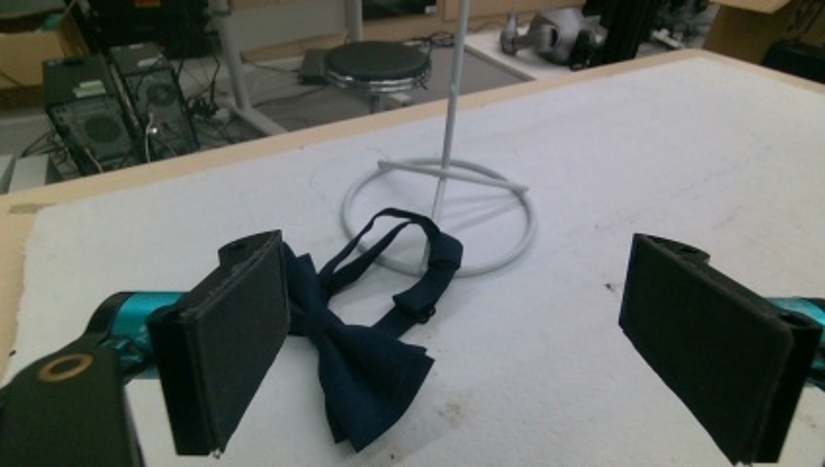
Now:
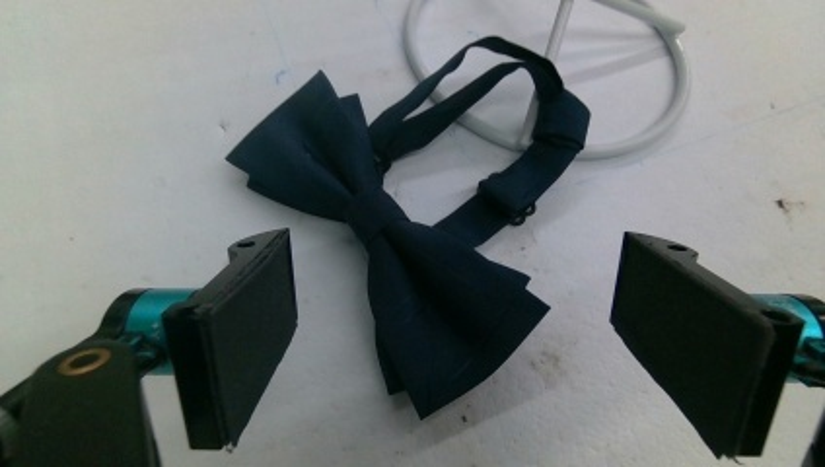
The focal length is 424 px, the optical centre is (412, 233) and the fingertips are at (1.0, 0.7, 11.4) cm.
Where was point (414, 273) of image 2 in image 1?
[348, 355]
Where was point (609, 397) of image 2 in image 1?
[498, 429]
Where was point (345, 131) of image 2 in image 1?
[300, 276]
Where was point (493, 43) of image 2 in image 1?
[391, 212]
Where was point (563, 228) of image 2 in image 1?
[457, 322]
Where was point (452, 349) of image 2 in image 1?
[376, 401]
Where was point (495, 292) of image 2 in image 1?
[401, 359]
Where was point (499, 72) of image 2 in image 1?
[398, 228]
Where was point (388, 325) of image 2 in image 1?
[332, 392]
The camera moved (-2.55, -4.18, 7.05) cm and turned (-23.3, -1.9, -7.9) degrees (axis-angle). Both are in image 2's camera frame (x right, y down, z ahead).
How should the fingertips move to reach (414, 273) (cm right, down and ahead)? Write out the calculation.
Match in image 1: (348, 355)
Lens distortion: small
With the camera's turn undone = (348, 355) rotated by (23.3, 1.9, 7.9) degrees = (360, 171)
Disparity in y = 171 - 273 = -102 px
Pixels from centre = 171 - 233 = -62 px
Depth = (focal length * move down - pixels from centre * move ahead) / disparity = (424 * (-4.18) - (-62) * 7.05) / (-102) = (-1772.32 - (-437.1)) / (-102) = -1335.22 / (-102) = 13.1 cm
Right of the camera = (x - centre x) * depth / focal length = (414 - 412) * 13.1 / 424 = 0.1 cm
Down from the camera = (y - centre y) * depth / focal length = (273 - 233) * 13.1 / 424 = 1.2 cm
Offset = (right, down, depth) - fingertips = (0.1, 1.2, 13.1) - (1.0, 0.7, 11.4) = (-0.9, 0.5, 1.7) cm
If I closed now, would that point be between the fingertips? maybe
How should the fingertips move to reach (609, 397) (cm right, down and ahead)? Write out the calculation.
Match in image 1: (498, 429)
Lens distortion: small
With the camera's turn undone = (498, 429) rotated by (23.3, 1.9, 7.9) degrees = (490, 255)
Disparity in y = 255 - 397 = -142 px
Pixels from centre = 255 - 233 = 22 px
Depth = (focal length * move down - pixels from centre * move ahead) / disparity = (424 * (-4.18) - 22 * 7.05) / (-142) = (-1772.32 - 155.1) / (-142) = -1927.42 / (-142) = 13.6 cm
Right of the camera = (x - centre x) * depth / focal length = (609 - 412) * 13.6 / 424 = 6.3 cm
Down from the camera = (y - centre y) * depth / focal length = (397 - 233) * 13.6 / 424 = 5.3 cm
Offset = (right, down, depth) - fingertips = (6.3, 5.3, 13.6) - (1.0, 0.7, 11.4) = (5.3, 4.6, 2.2) cm
If I closed now, would that point be between the fingertips? no
